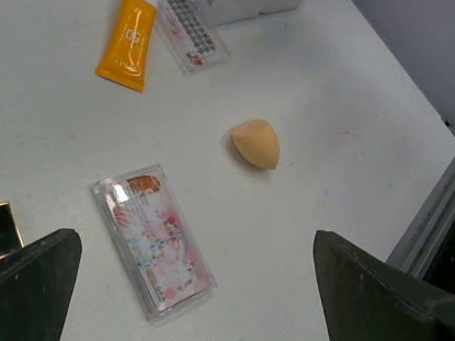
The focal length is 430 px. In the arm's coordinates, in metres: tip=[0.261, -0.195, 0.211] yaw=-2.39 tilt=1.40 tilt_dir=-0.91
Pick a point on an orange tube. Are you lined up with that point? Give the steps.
Orange tube: pixel (122, 66)
Going straight down, the gripper lands at: (66, 329)
Offset right in the image ≈ 0.007 m
Offset up in the image ≈ 0.232 m
Image right, in the arm's axes = (cos(yaw), sin(yaw)) = (cos(-2.39), sin(-2.39)) = (-0.731, -0.683)
Image up, in the arm's axes = (-sin(yaw), cos(yaw)) = (0.683, -0.731)
Move = offset right * image right + offset up * image up = 0.007 * (-0.731, -0.683) + 0.232 * (0.683, -0.731) = (0.153, -0.174) m
New position = tip + move = (0.261, -0.195) + (0.153, -0.174) = (0.414, -0.369) m
Length of the move = sqrt(0.153^2 + (-0.174)^2) = 0.232 m
Lined up (within 0.02 m)? 0.232 >= 0.02, so no
